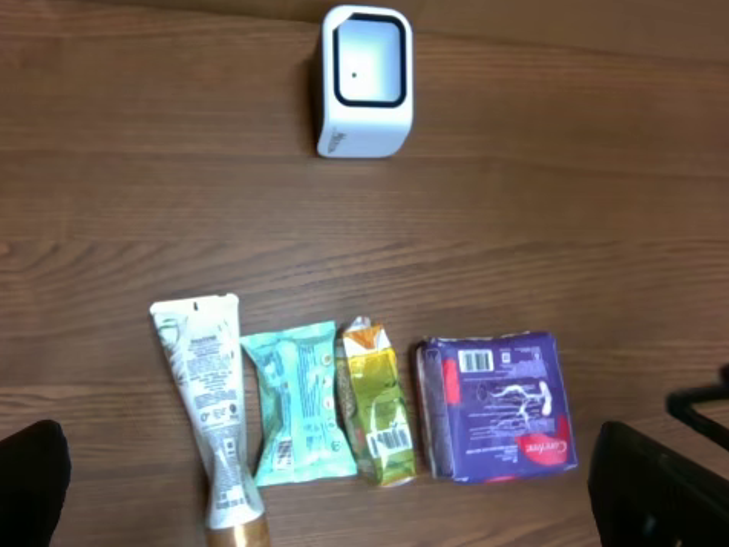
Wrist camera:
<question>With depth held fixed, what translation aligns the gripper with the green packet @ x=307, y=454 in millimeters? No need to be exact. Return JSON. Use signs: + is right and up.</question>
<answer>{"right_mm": -11, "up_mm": -251}</answer>
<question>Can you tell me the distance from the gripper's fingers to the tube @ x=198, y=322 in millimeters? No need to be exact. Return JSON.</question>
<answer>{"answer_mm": 347}</answer>
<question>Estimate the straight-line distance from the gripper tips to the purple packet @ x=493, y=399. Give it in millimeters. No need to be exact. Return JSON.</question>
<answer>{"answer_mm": 375}</answer>
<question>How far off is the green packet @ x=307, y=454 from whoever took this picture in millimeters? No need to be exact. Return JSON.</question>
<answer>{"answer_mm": 420}</answer>
